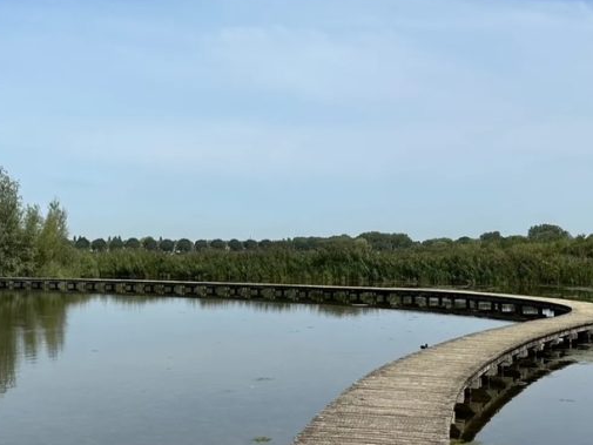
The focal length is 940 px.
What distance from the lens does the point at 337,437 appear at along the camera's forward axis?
8.34 m

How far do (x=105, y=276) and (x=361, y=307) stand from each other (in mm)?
17982

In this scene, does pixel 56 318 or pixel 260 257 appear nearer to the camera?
pixel 56 318

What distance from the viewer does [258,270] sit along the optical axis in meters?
40.6

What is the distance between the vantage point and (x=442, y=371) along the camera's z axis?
1233cm

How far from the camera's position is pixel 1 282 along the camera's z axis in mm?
42163

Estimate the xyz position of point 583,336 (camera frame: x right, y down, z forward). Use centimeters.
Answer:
(593, 240, 2020)

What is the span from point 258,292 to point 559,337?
1879 centimetres

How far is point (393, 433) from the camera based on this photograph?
28.0 ft

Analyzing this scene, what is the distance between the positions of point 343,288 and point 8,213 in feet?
71.0

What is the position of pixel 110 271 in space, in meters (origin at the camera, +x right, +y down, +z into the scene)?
(-8.93, 2.37, 44.47)

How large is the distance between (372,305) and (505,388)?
55.0ft

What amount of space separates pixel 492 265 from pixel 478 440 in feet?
95.6

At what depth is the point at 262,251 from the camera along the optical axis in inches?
1663

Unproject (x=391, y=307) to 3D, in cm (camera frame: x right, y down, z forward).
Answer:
(308, 278, 3105)

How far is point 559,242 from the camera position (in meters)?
49.4

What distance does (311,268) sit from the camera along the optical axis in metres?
40.1

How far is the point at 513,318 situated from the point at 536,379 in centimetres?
1105

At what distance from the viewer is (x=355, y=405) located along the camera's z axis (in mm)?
9907
